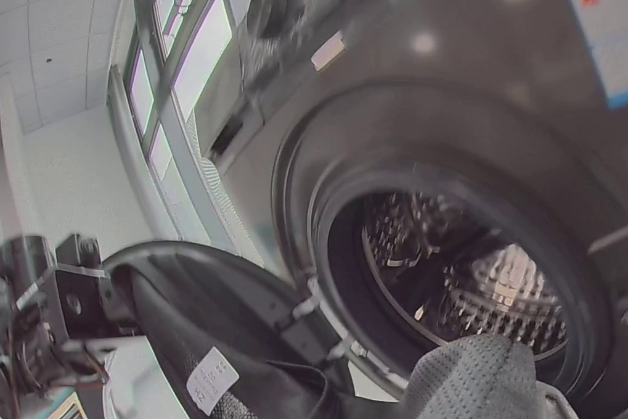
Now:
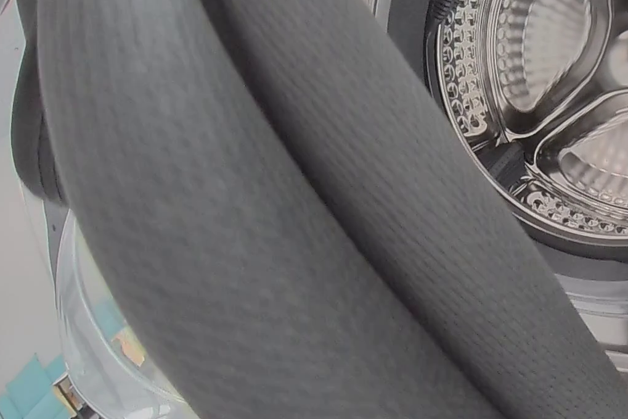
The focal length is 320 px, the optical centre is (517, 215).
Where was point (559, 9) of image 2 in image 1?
hidden
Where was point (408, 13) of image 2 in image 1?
[340, 237]
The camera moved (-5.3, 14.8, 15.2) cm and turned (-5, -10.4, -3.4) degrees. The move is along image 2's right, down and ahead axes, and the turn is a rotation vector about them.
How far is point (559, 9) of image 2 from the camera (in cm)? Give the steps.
In image 1: hidden, so can't triangulate
Estimated depth ≈ 42.6 cm
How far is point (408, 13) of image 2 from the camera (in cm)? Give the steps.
In image 1: (340, 237)
Lens distortion: too large to triangulate
Estimated depth ≈ 22.8 cm
